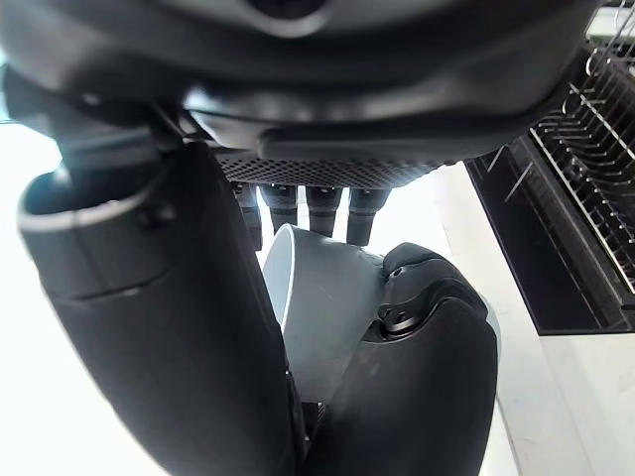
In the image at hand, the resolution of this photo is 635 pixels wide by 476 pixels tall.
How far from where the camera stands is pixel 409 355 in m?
0.076

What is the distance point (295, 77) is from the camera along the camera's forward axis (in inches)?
1.73

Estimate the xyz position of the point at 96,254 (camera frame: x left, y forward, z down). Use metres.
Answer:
(0.032, 0.044, 0.001)

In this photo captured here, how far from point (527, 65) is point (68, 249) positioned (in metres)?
0.073

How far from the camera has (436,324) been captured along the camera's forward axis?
8.0 cm

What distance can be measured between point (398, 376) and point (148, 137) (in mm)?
72

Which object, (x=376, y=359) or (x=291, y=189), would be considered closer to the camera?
(x=376, y=359)

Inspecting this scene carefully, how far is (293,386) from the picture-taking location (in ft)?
0.257

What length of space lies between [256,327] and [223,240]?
0.020 meters

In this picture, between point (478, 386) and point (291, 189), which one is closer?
point (478, 386)

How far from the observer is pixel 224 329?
0.056 meters

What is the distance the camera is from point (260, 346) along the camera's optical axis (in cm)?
6.3

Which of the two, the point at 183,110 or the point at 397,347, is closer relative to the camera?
the point at 183,110

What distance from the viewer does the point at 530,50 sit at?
4.3 cm

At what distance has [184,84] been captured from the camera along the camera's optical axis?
4.4 cm

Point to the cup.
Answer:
[328, 306]

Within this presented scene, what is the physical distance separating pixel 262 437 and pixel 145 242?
49 millimetres

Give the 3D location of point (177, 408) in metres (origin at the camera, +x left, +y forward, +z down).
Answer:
(0.026, 0.055, 0.029)
